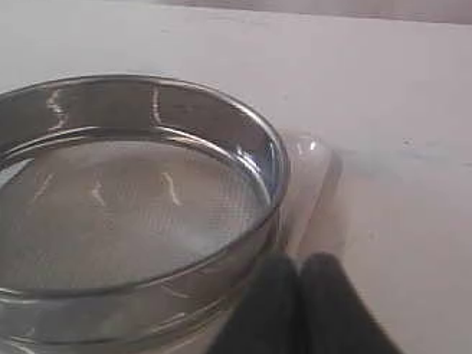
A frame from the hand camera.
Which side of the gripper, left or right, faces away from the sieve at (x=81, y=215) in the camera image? right
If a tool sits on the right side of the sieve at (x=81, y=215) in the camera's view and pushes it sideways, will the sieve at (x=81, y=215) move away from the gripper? yes
